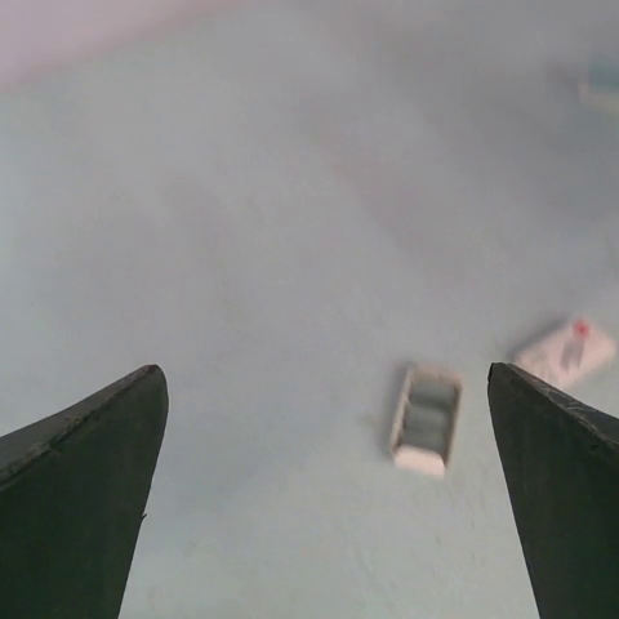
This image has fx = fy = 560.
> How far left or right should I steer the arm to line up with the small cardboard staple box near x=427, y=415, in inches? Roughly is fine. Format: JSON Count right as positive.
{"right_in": 2}
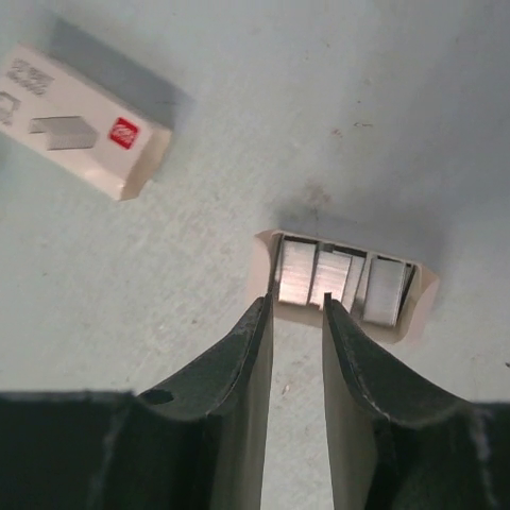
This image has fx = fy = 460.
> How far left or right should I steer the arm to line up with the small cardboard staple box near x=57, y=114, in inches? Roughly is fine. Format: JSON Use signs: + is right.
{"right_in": -3}
